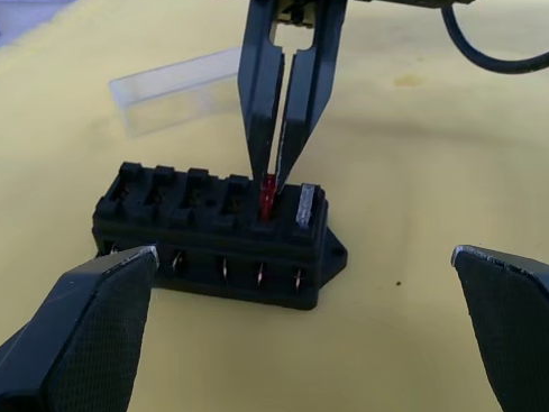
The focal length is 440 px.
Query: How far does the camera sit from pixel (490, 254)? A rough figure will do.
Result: Maybe 0.09 meters.
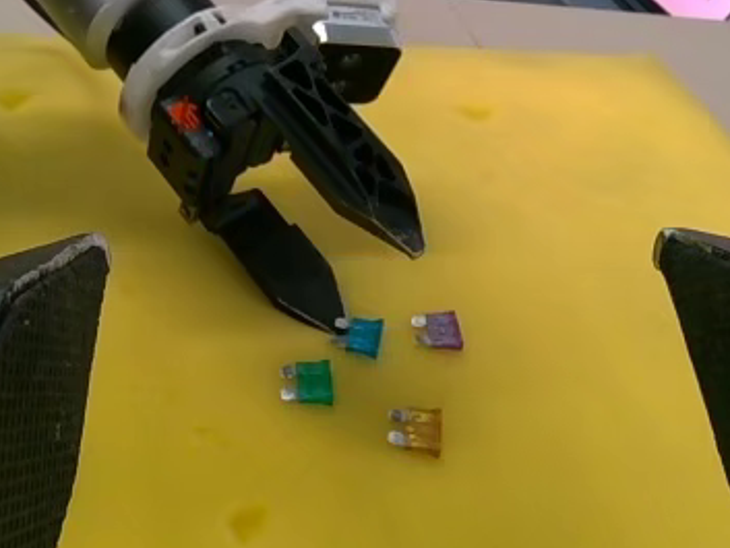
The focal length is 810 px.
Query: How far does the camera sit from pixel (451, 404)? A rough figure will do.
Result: Maybe 0.31 meters.
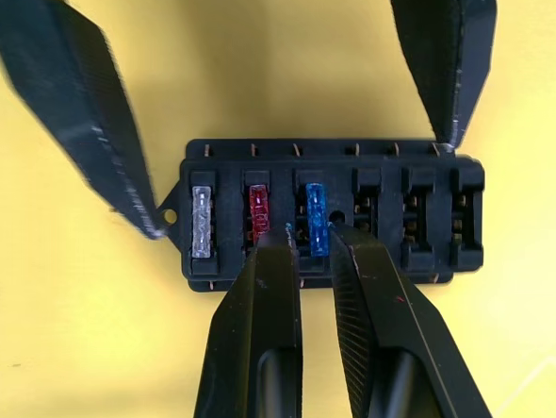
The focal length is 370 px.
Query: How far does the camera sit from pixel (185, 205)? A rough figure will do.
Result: Maybe 0.11 meters.
